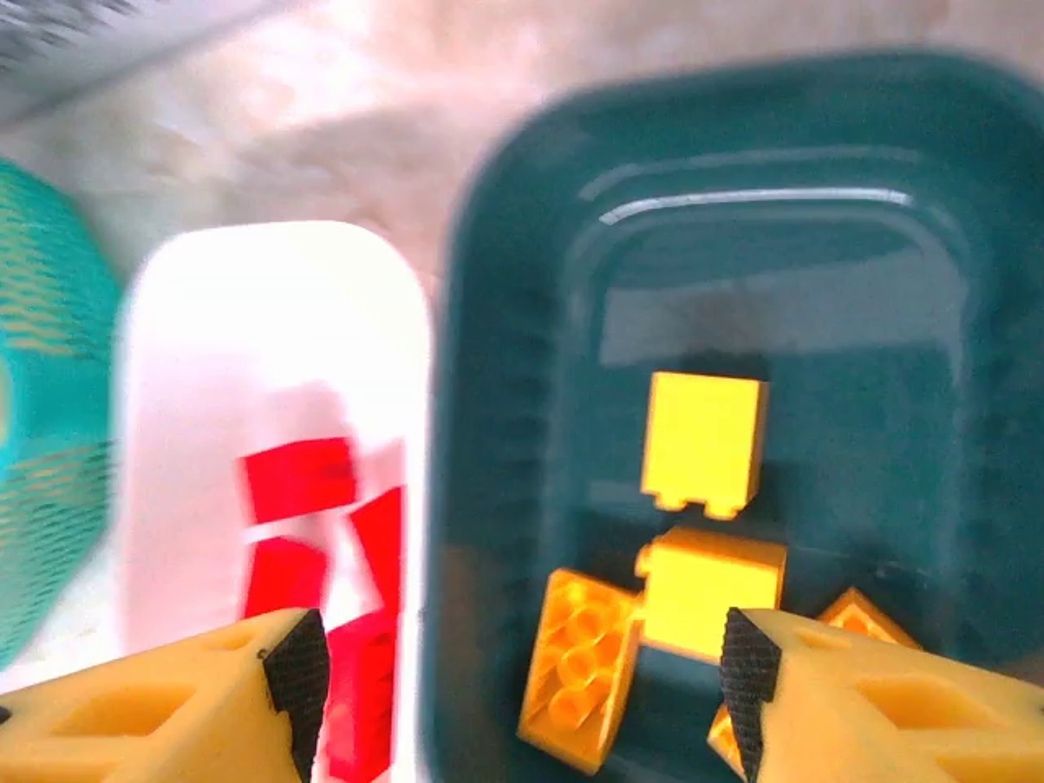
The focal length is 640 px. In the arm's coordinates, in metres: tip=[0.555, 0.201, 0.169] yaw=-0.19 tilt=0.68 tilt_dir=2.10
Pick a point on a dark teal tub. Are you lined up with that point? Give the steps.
Dark teal tub: pixel (506, 408)
Going straight down, the gripper lands at: (723, 513)
Gap right in the picture ≈ -0.071 m
Gap up in the picture ≈ 0.037 m
Picture right, in the arm's axes = (cos(yaw), sin(yaw)) = (cos(-0.19), sin(-0.19)) = (0.982, -0.189)
Picture up, in the arm's axes = (-sin(yaw), cos(yaw)) = (0.189, 0.982)
Move = gap right * picture right + gap up * picture up = -0.071 * (0.982, -0.189) + 0.037 * (0.189, 0.982) = (-0.063, 0.050) m
Goal = tip + move = (0.555, 0.201) + (-0.063, 0.050) = (0.492, 0.251) m
Length of the move = sqrt((-0.063)^2 + 0.050^2) = 0.080 m
Lined up (within 0.02 m)? 0.080 >= 0.02, so no
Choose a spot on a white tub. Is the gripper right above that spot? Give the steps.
White tub: pixel (261, 327)
Going straight down, the gripper lands at: (723, 513)
Gap right in the picture ≈ -0.219 m
Gap up in the picture ≈ 0.081 m
Picture right, in the arm's axes = (cos(yaw), sin(yaw)) = (cos(-0.19), sin(-0.19)) = (0.982, -0.189)
Picture up, in the arm's axes = (-sin(yaw), cos(yaw)) = (0.189, 0.982)
Move = gap right * picture right + gap up * picture up = -0.219 * (0.982, -0.189) + 0.081 * (0.189, 0.982) = (-0.200, 0.121) m
Goal = tip + move = (0.555, 0.201) + (-0.200, 0.121) = (0.355, 0.322) m
Length of the move = sqrt((-0.200)^2 + 0.121^2) = 0.234 m
Lined up (within 0.02 m)? 0.234 >= 0.02, so no
